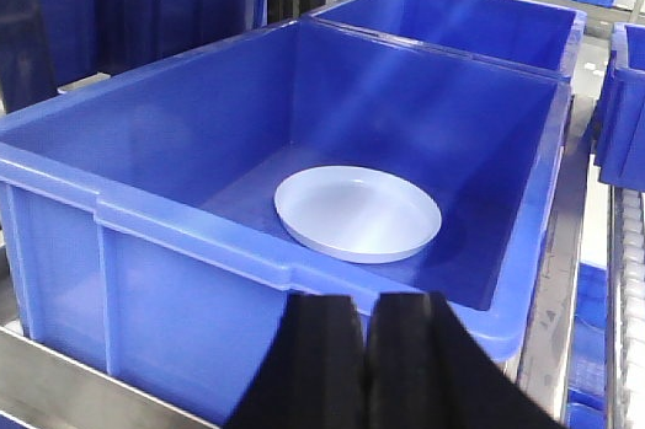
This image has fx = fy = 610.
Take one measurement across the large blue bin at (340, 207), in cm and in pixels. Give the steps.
True size ≈ 44.3 cm
Edges: (22, 317), (559, 133)
Apparent size = sqrt((559 - 22)^2 + (317 - 133)^2) = 568 px
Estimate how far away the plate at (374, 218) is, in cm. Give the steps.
True size ≈ 17.8 cm
Edges: (273, 196), (437, 232)
Apparent size = sqrt((437 - 273)^2 + (232 - 196)^2) = 168 px
Distance = focal length * true size / apparent size = 610 * 17.8 / 168 = 64.6 cm
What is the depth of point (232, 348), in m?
0.374
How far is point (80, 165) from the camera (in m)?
0.466
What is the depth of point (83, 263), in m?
0.395
